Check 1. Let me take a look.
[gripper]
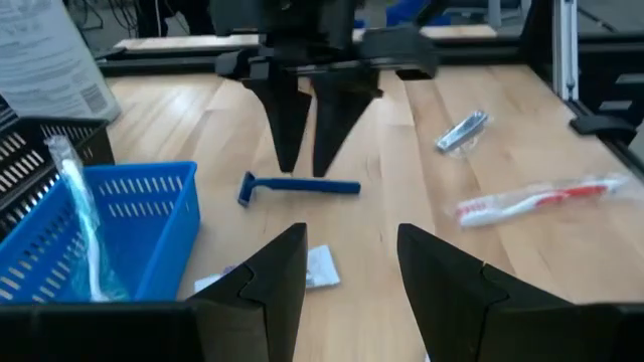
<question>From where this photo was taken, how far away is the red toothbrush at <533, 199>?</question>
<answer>~0.285 m</answer>
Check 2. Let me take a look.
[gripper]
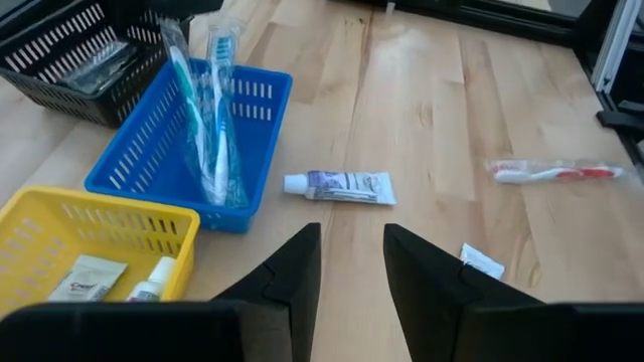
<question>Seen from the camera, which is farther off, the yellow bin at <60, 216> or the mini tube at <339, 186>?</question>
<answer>the mini tube</answer>
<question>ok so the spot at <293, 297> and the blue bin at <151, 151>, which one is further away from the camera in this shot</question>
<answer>the blue bin at <151, 151></answer>
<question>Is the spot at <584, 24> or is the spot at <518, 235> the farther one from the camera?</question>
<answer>the spot at <584, 24></answer>
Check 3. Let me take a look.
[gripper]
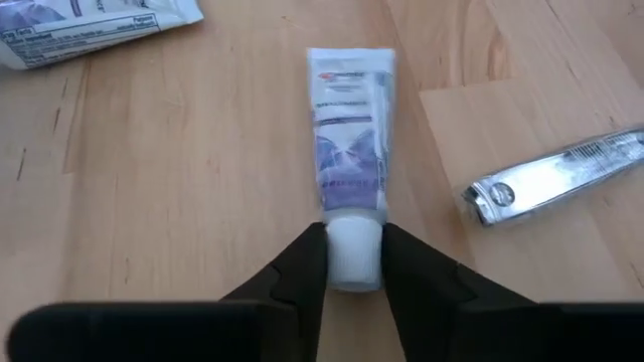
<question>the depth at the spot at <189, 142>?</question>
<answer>~0.127 m</answer>
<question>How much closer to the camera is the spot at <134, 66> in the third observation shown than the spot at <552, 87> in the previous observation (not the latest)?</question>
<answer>0.310 m</answer>
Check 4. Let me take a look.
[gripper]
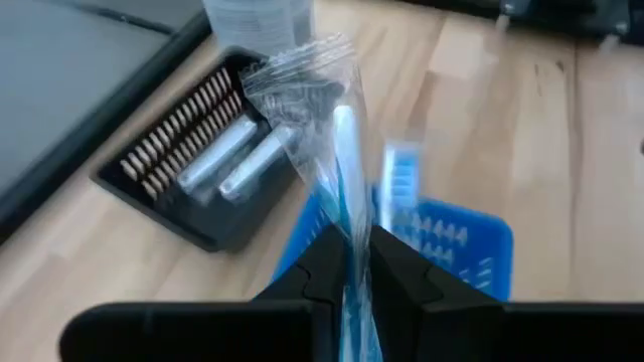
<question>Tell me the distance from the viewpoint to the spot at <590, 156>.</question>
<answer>~0.271 m</answer>
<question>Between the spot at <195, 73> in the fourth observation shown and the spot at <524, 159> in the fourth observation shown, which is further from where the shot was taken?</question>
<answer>the spot at <195, 73> in the fourth observation shown</answer>
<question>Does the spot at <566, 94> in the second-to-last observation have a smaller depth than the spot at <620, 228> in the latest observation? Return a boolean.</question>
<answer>true</answer>
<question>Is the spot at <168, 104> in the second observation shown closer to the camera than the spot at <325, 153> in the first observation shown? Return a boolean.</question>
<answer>false</answer>
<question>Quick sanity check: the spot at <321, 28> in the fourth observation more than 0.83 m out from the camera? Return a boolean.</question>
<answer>false</answer>
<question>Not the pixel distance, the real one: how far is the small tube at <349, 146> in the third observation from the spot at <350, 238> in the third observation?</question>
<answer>~0.030 m</answer>
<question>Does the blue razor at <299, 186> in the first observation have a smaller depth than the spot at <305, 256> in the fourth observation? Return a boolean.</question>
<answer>false</answer>
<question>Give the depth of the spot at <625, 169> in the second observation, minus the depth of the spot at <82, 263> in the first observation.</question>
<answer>0.125 m</answer>
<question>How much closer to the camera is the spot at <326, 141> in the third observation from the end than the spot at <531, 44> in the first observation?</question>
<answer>0.146 m</answer>
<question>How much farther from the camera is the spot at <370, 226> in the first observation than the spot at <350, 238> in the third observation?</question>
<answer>0.189 m</answer>
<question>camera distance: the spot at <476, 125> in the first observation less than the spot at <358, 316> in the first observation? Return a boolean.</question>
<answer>false</answer>
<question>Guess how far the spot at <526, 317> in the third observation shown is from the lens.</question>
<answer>~0.039 m</answer>
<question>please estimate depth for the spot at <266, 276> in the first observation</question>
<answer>~0.071 m</answer>
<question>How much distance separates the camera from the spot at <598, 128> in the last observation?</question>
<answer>~0.287 m</answer>
